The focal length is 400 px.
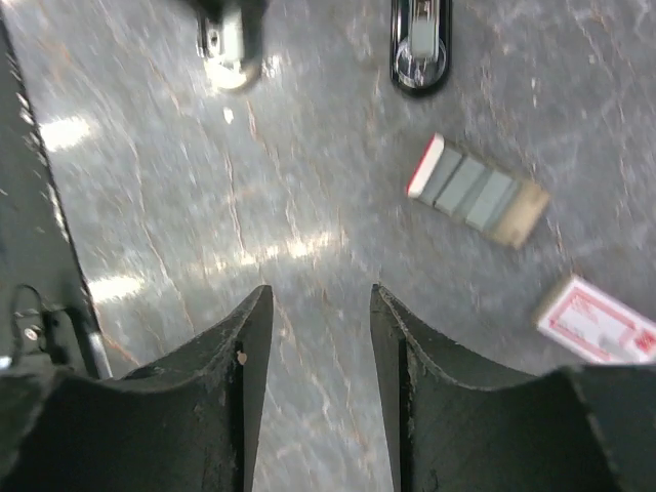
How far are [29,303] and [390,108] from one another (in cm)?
31.9

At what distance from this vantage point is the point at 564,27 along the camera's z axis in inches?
9.02

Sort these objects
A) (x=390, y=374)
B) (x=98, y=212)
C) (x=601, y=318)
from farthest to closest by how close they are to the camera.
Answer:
(x=98, y=212) → (x=601, y=318) → (x=390, y=374)

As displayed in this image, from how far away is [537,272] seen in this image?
0.838 ft

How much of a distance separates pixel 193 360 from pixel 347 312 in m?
0.20

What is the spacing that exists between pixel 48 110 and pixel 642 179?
0.40 meters

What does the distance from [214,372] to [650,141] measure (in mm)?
276

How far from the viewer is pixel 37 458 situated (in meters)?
0.03

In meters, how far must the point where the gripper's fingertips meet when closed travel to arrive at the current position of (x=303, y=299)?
0.14

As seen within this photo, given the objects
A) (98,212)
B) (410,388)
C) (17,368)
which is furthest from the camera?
(17,368)

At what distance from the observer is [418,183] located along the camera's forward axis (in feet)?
0.81

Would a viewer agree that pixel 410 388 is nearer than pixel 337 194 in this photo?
Yes

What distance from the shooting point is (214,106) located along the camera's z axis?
273mm

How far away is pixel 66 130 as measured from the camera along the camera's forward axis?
0.969 ft

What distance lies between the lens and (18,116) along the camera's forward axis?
0.30 m

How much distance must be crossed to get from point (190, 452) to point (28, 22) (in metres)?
0.35

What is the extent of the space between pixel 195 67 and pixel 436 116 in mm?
164

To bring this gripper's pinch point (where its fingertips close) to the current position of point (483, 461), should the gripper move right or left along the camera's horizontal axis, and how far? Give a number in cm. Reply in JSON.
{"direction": "right", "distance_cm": 2.4}

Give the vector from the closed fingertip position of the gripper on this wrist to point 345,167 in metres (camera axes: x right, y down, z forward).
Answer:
(0.015, -0.070, 0.115)

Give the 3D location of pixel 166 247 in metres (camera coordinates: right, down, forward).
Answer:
(-0.119, 0.001, 0.297)

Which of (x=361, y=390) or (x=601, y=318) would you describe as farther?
(x=361, y=390)

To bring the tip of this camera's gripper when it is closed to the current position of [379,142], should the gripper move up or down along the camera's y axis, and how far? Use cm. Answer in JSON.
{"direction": "up", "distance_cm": 8.5}

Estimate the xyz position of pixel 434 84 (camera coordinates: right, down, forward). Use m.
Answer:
(0.065, -0.098, 0.240)

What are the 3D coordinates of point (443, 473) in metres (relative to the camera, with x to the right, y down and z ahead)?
(0.020, 0.040, 0.069)

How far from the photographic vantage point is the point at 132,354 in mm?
319

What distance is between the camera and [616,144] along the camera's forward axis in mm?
235

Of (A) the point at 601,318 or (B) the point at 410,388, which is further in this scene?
(A) the point at 601,318
